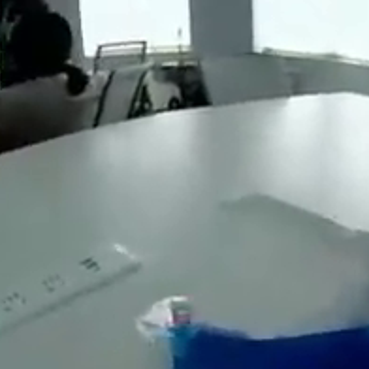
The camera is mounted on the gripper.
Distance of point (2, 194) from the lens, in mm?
599 millimetres
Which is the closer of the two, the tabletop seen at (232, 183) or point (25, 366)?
point (25, 366)
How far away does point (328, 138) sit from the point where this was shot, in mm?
705 millimetres
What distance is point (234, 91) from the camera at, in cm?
161 centimetres
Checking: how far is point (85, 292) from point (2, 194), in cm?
34 centimetres
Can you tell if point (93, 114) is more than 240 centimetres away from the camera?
no
